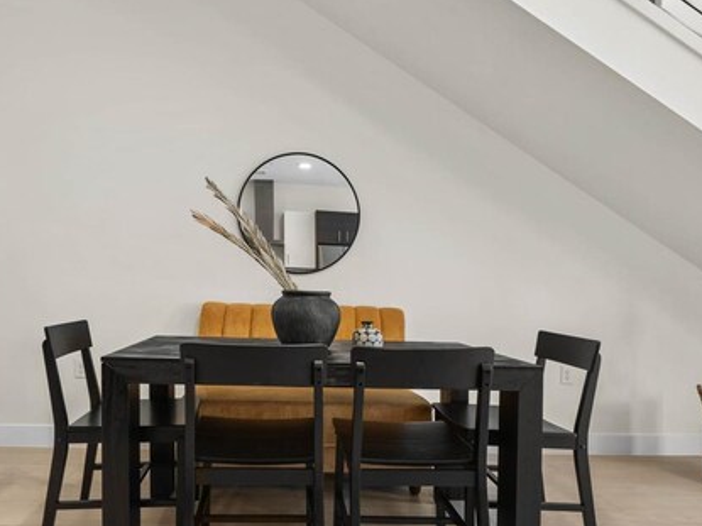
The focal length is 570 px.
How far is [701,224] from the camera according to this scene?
3254mm

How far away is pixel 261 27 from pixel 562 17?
5.89 feet

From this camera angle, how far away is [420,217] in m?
3.60

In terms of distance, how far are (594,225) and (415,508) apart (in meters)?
2.10

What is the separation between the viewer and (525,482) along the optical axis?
204 cm

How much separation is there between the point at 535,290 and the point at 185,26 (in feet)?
8.97

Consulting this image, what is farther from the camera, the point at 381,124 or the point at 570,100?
the point at 381,124

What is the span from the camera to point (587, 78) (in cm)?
275

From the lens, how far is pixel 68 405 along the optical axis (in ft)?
11.1

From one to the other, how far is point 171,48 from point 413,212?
1820 mm

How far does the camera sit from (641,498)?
2.88 metres

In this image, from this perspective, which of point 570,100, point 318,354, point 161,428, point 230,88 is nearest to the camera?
point 318,354

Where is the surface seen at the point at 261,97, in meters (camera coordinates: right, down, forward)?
(-0.56, -1.03, 3.52)

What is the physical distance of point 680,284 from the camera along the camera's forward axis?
3.71 meters

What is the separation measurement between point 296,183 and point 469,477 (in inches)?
85.2

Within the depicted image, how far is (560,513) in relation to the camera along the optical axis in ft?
8.75

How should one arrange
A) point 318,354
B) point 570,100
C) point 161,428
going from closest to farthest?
point 318,354, point 161,428, point 570,100

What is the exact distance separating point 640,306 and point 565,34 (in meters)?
1.90

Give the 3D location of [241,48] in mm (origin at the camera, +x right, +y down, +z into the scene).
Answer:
(-690, -1338, 3508)

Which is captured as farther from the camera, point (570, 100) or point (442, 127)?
point (442, 127)

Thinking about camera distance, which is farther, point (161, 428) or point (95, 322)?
point (95, 322)

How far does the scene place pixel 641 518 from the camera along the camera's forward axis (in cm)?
261

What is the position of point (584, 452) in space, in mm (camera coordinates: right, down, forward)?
(900, 737, 2285)
